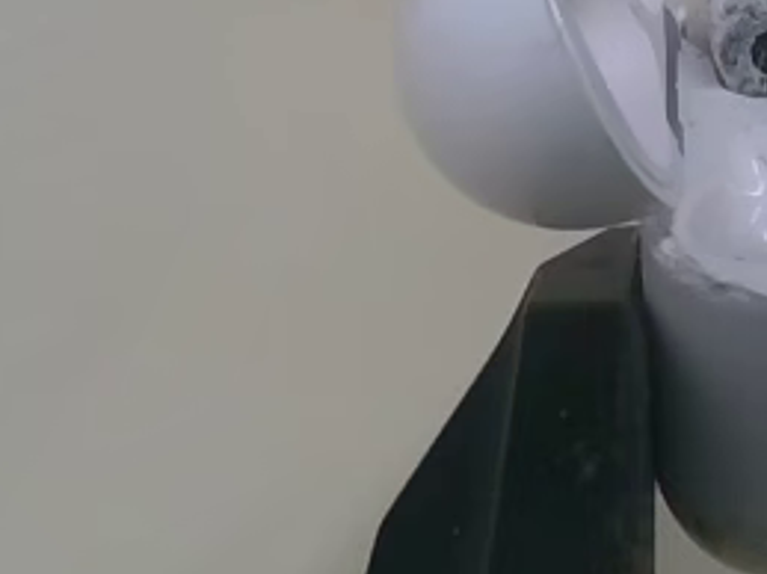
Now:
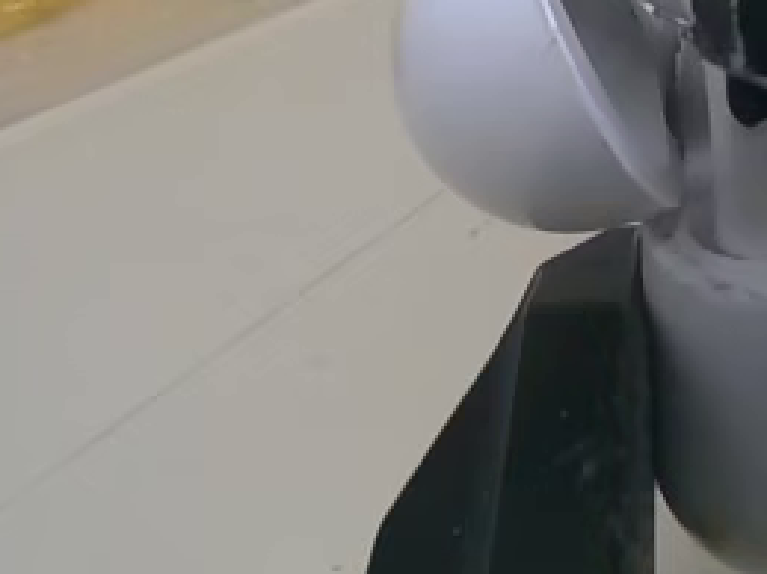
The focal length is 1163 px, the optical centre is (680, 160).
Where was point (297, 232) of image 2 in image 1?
out of view
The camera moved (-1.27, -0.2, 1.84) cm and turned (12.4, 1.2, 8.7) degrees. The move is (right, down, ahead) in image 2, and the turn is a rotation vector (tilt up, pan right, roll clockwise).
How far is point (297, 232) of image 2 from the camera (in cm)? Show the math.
In image 1: out of view, so can't triangulate
Depth ≈ 32.1 cm
